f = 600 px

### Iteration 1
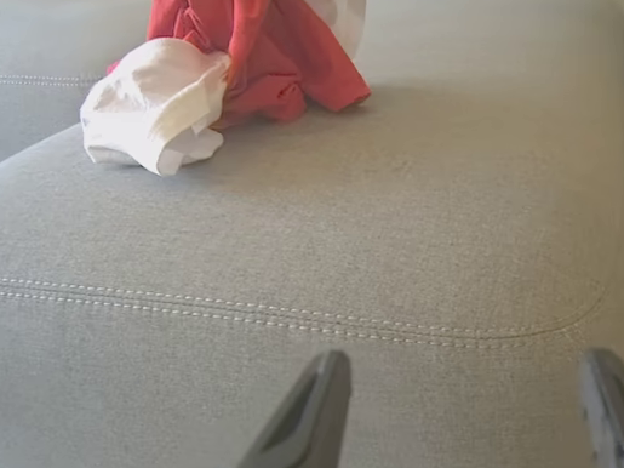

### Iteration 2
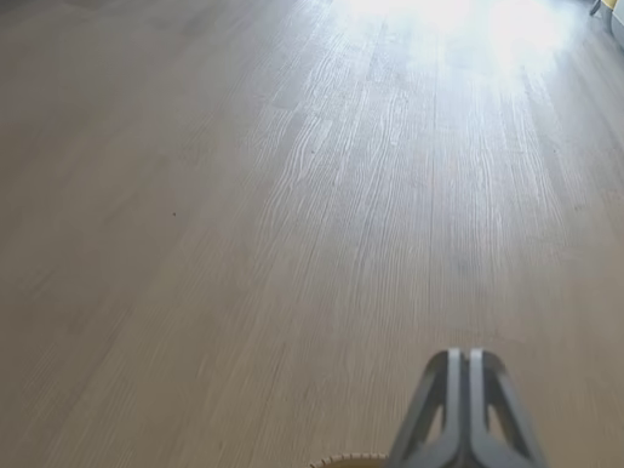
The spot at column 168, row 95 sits 131.1 cm from the camera.
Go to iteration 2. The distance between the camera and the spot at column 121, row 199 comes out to 100.2 cm.
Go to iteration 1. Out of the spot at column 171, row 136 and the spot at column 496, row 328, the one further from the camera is the spot at column 171, row 136.
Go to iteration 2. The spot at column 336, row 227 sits 100.7 cm from the camera.
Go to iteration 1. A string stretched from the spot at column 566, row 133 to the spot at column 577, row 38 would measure 32.3 cm.
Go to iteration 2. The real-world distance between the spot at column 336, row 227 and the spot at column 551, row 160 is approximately 64.0 cm.
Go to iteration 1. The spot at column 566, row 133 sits 46.4 cm from the camera.
